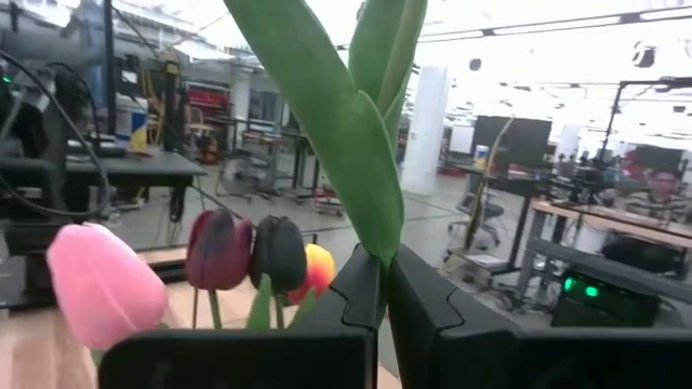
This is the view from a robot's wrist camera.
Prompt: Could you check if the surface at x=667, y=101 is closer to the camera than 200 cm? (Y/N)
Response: N.

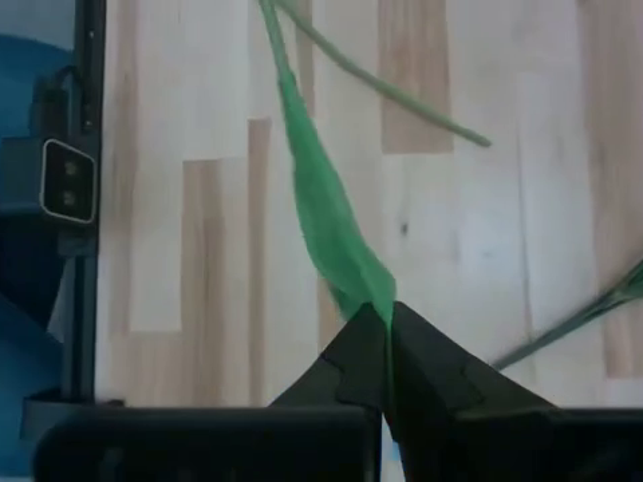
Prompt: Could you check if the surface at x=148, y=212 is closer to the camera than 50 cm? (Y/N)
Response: Y.

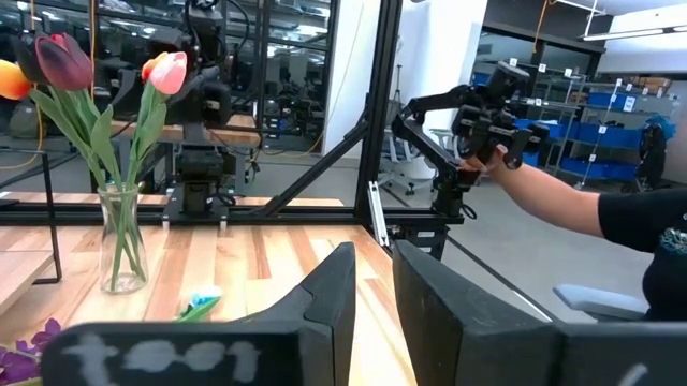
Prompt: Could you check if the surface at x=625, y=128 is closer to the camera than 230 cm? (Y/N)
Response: N.

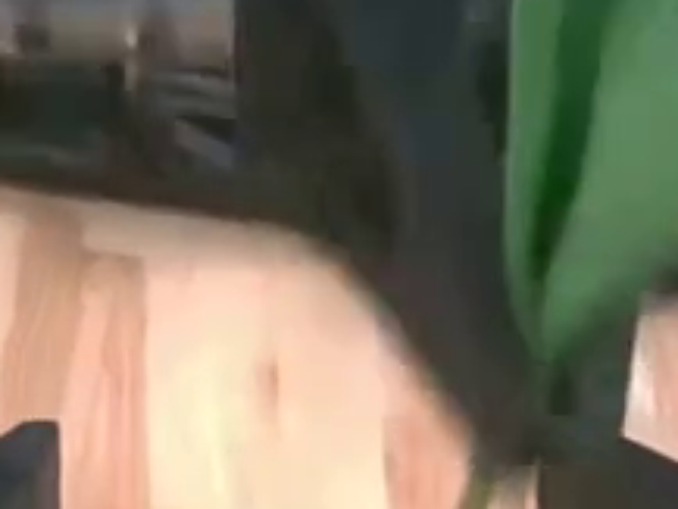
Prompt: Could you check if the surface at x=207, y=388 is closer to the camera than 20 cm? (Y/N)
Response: N.

